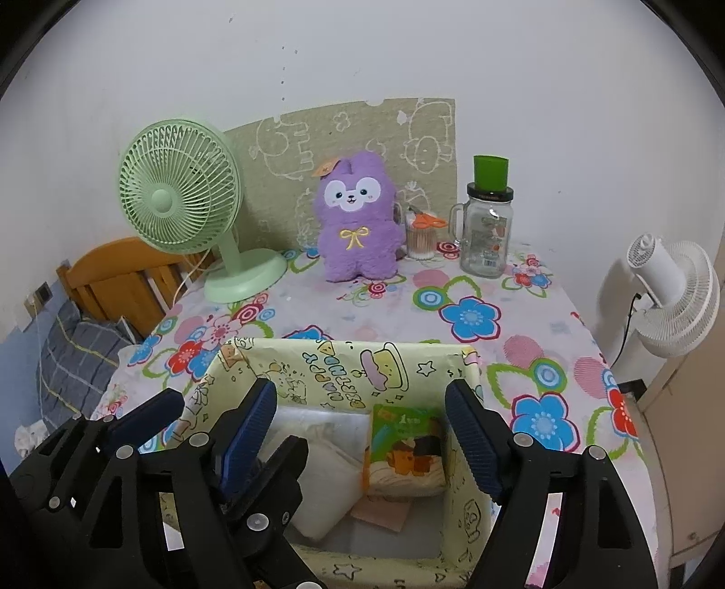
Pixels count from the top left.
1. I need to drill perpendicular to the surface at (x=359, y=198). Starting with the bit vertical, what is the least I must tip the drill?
Around 45 degrees
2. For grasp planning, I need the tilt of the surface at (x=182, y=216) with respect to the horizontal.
Around 77 degrees
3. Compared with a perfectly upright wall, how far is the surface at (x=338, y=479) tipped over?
Around 81 degrees
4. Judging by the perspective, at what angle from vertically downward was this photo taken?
Around 55 degrees
